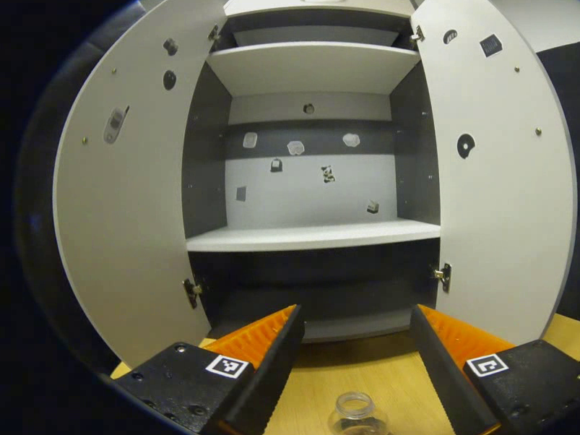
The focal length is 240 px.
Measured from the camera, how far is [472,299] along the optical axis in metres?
0.244

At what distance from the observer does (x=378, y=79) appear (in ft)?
1.601

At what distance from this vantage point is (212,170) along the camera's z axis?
21.46 inches

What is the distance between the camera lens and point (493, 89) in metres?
0.156

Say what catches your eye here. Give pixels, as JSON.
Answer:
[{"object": "small clear bottle", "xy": [357, 418]}, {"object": "cabinet shelves", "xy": [314, 236]}]

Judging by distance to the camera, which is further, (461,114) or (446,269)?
(446,269)

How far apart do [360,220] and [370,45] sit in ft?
1.699

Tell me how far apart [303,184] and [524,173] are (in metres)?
0.524

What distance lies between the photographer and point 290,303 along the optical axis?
504 millimetres

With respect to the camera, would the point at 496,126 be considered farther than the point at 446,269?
No

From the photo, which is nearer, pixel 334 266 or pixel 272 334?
pixel 272 334

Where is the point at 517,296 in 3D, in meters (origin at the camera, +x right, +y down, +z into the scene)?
(0.254, 0.116, 0.156)

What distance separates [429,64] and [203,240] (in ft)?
1.844

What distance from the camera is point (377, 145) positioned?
1.961 ft

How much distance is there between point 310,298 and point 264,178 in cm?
37.1

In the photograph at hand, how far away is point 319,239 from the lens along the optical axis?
1.198ft

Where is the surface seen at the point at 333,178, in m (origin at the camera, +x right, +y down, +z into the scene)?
(0.116, -0.123, 0.616)

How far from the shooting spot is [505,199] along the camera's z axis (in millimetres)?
179
